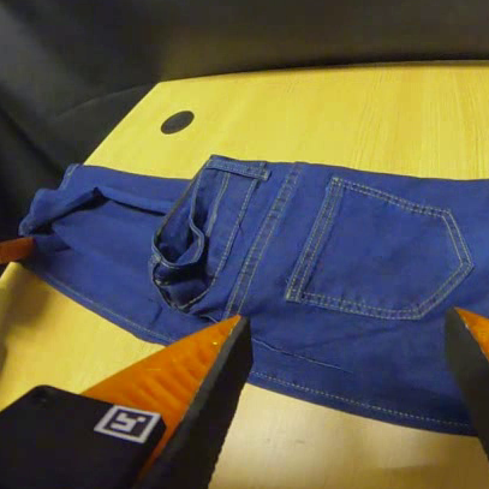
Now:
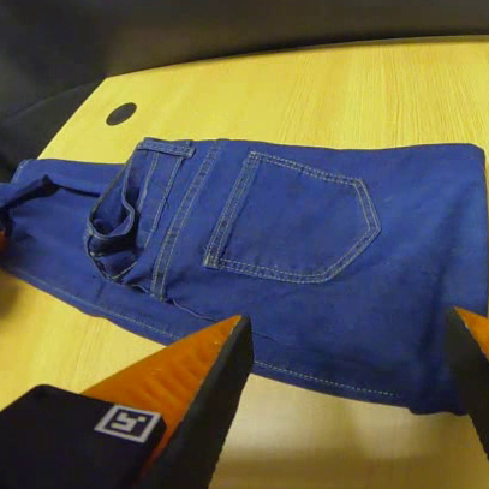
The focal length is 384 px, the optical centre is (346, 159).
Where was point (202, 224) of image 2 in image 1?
[283, 254]
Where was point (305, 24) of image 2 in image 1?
[377, 40]
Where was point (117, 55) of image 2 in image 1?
[172, 60]
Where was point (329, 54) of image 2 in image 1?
[400, 72]
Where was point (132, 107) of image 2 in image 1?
[189, 116]
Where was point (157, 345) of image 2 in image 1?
hidden
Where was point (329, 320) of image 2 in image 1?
[422, 360]
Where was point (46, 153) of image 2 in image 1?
[94, 158]
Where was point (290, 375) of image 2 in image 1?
[374, 414]
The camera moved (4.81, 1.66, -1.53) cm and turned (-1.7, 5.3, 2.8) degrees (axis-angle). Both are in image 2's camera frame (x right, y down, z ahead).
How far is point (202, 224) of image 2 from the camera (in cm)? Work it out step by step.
Same point in image 1: (283, 254)
Lens distortion: too large to triangulate
Estimated depth: about 29.7 cm
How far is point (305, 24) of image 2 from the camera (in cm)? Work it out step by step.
Same point in image 1: (377, 40)
Lens distortion: too large to triangulate
Estimated depth: about 54.3 cm
